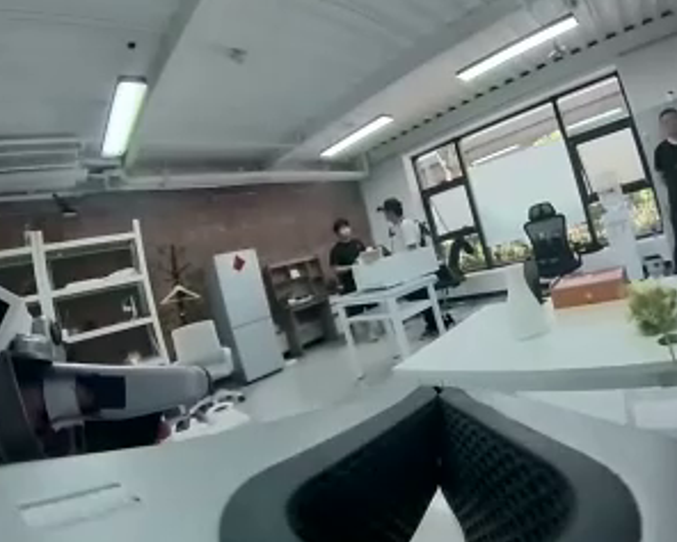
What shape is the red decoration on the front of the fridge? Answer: A diamond
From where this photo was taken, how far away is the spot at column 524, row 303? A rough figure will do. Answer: 0.8 metres
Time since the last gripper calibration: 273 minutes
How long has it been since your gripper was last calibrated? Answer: It has been 273 minutes since my gripper was last calibrated.
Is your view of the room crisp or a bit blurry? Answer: The view is a bit blurry, with little fine detail.
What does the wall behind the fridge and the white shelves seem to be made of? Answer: Brick
